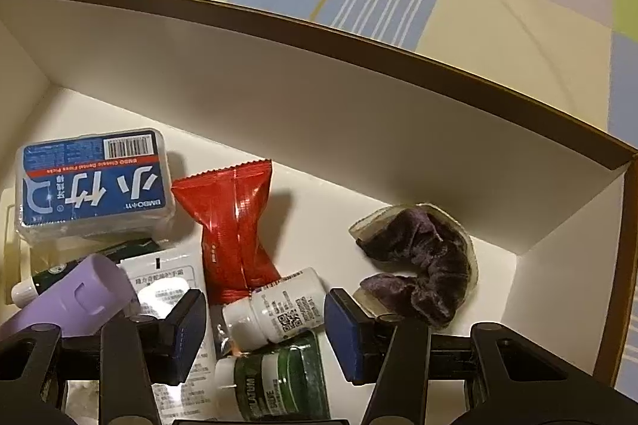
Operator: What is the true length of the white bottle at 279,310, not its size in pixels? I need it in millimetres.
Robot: 46 mm
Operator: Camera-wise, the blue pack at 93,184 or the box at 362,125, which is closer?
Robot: the box
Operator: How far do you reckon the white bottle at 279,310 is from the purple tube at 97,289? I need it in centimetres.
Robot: 7.8 cm
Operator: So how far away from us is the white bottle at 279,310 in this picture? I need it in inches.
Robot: 7.4 in
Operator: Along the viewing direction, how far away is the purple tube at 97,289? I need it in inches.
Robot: 7.0 in
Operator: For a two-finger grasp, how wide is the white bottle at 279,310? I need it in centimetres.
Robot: 2.5 cm
